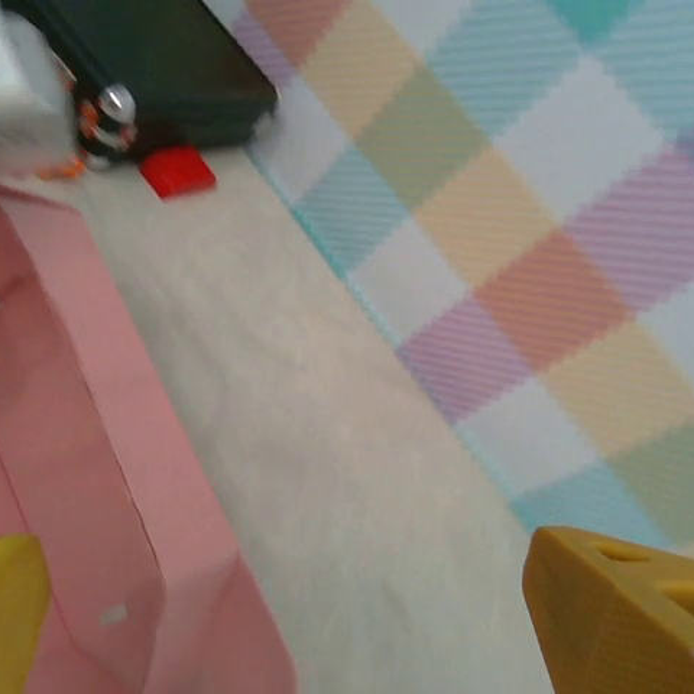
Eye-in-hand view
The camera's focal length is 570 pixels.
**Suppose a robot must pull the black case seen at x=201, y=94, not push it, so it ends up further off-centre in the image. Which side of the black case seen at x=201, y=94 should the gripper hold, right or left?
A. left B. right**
A

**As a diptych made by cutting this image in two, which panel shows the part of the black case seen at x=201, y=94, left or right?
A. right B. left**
B

